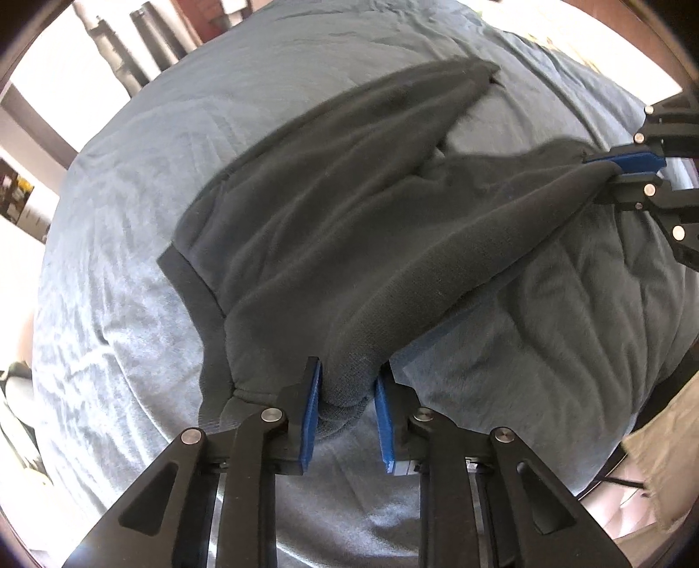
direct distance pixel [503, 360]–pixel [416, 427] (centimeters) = 12
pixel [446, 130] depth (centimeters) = 23
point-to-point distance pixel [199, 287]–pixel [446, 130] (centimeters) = 29
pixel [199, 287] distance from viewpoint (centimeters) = 21
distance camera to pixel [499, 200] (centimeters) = 18
